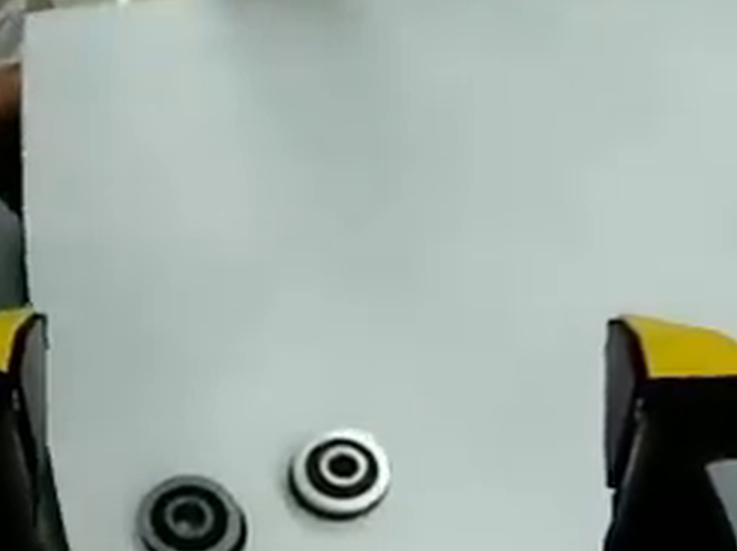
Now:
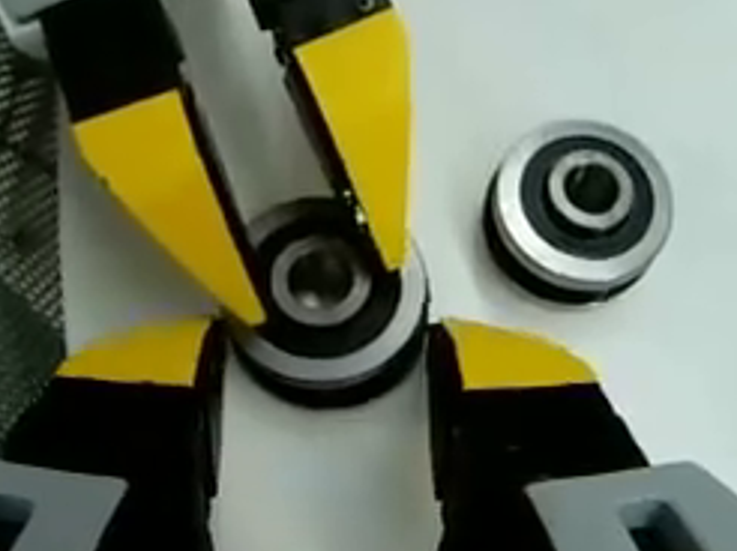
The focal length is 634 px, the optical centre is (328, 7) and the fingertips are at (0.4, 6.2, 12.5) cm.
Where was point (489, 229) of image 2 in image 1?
[289, 484]
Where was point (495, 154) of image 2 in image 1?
[296, 442]
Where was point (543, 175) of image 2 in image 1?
[316, 459]
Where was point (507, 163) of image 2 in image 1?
[298, 453]
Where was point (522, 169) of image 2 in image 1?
[306, 456]
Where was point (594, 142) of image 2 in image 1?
[345, 441]
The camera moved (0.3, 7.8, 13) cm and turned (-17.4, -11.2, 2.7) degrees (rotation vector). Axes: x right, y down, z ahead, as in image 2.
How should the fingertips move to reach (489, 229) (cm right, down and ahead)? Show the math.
Same point in image 1: (289, 484)
Lens distortion: too large to triangulate
Depth by eye ≈ 13.3 cm
Right of the camera ≈ 3.6 cm
Down from the camera ≈ 5.0 cm
Offset = (right, down, depth) − fingertips = (3.6, 5.0, 13.3) − (0.4, 6.2, 12.5) = (3.2, -1.2, 0.8) cm
Is that point where the fingertips would close? maybe
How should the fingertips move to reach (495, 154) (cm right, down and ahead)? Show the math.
Same point in image 1: (296, 442)
Lens distortion: too large to triangulate
Depth by eye ≈ 15.6 cm
Right of the camera ≈ 4.3 cm
Down from the camera ≈ 3.8 cm
Offset = (right, down, depth) − fingertips = (4.3, 3.8, 15.6) − (0.4, 6.2, 12.5) = (3.9, -2.4, 3.1) cm
Is that point where the fingertips would close? no
